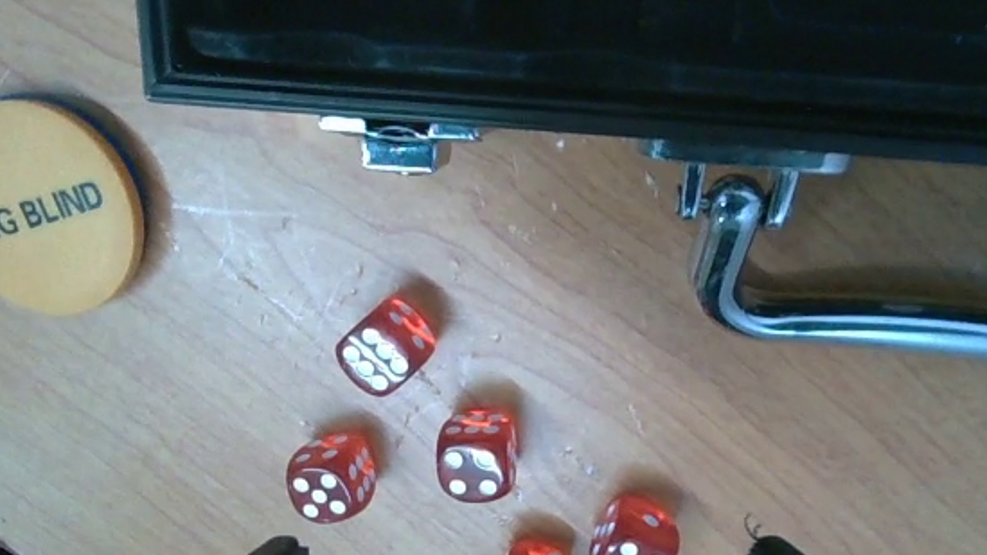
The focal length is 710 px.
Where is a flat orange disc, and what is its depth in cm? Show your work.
Pixel: (40, 230)
Endpoints: (43, 101), (43, 311)
Size in pixels = 311 - 101 = 210 px
Physical size ≈ 4.8 cm
Distance from the camera = focal length × physical size / size in pixels = 710 × 4.8 / 210 = 16.2 cm
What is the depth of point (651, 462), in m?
0.165
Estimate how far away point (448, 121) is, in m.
0.114
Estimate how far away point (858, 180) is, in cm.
14.0
